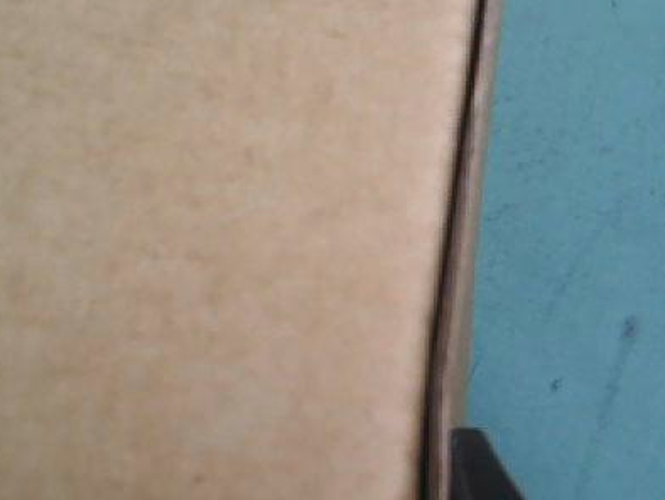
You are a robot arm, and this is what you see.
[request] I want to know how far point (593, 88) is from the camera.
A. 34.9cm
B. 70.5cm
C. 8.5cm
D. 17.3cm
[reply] A
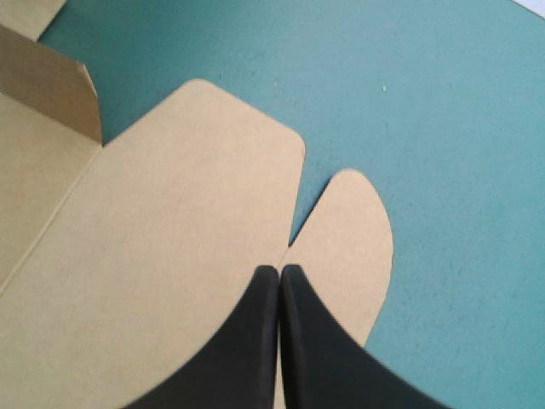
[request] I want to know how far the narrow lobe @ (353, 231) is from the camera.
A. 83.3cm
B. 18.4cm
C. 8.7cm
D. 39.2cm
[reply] D
